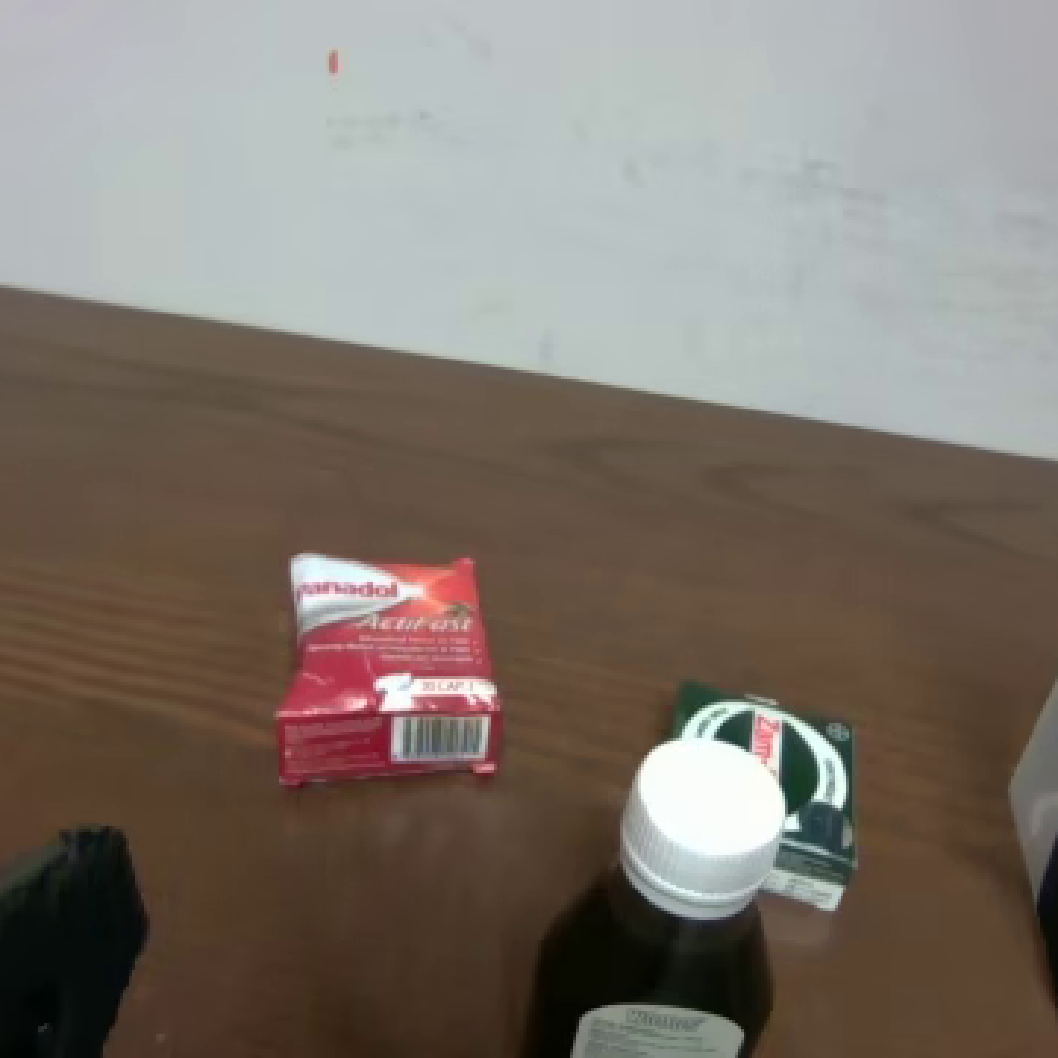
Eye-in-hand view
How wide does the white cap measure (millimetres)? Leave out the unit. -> 28
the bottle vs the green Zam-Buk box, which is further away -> green Zam-Buk box
